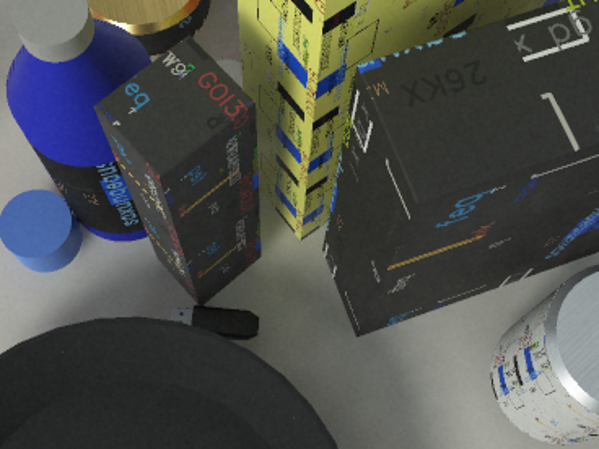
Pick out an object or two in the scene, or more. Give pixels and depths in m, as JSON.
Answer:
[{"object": "box", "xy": [550, 130], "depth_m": 0.301}, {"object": "plug", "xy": [220, 321], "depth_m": 0.488}]

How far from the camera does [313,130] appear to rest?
1.221ft

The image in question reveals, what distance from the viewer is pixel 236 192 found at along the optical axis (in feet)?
1.277

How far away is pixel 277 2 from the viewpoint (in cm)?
31.6

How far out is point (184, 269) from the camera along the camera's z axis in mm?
436

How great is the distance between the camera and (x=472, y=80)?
1.005ft

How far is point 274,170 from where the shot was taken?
0.466 metres

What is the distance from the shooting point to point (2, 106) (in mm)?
538
